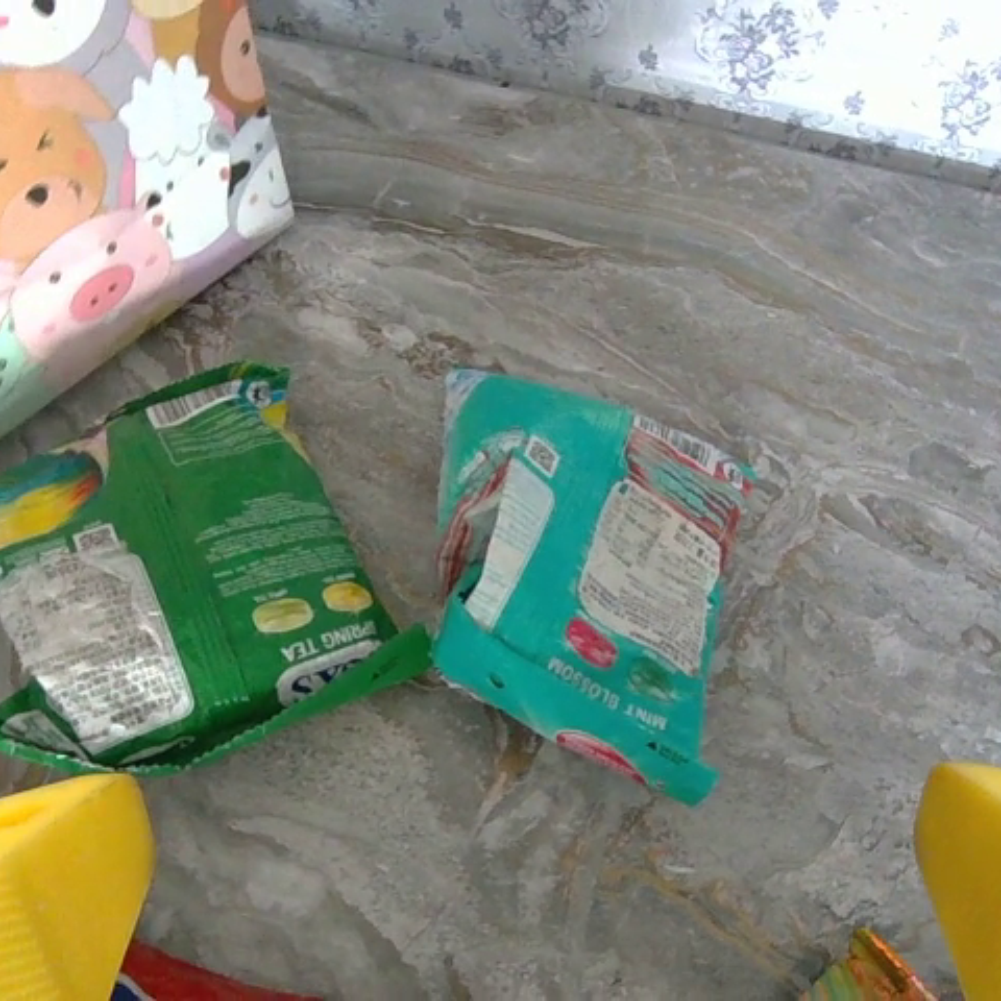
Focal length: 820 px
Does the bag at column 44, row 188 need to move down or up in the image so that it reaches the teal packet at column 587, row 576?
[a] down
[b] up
a
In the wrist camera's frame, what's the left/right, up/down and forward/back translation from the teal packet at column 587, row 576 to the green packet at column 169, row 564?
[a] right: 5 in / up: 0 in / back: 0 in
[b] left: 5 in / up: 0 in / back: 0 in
b
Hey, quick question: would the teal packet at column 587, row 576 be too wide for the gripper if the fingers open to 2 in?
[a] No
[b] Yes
b
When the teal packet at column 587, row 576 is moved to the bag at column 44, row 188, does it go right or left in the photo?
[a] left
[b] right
a
